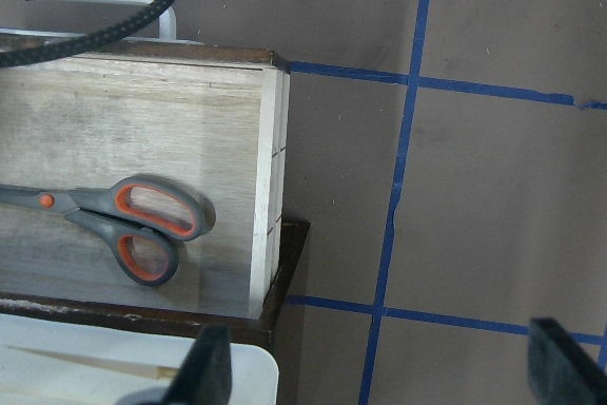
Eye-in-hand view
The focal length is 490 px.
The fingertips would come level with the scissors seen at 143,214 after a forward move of 20.5 cm.
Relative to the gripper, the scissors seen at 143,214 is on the left.
